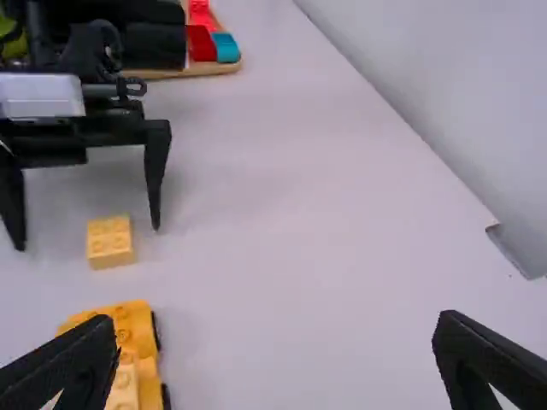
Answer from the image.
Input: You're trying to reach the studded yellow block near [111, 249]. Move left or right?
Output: left
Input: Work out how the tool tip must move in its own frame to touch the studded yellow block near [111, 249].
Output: left 126 mm, then down 67 mm, then forward 145 mm
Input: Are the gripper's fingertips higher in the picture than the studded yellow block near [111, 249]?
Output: no
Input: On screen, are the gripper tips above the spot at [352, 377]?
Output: yes
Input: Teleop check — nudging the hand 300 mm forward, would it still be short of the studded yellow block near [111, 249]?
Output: no
